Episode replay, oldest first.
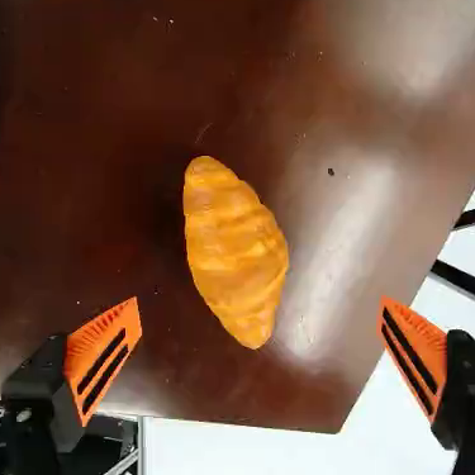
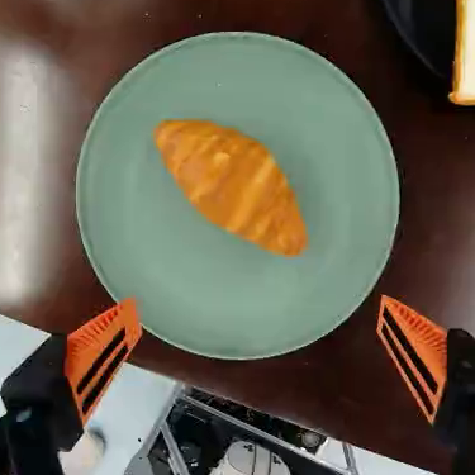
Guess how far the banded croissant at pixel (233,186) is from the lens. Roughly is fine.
210 millimetres
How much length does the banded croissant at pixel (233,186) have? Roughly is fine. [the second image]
124 millimetres
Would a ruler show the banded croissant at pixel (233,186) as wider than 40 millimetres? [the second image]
yes
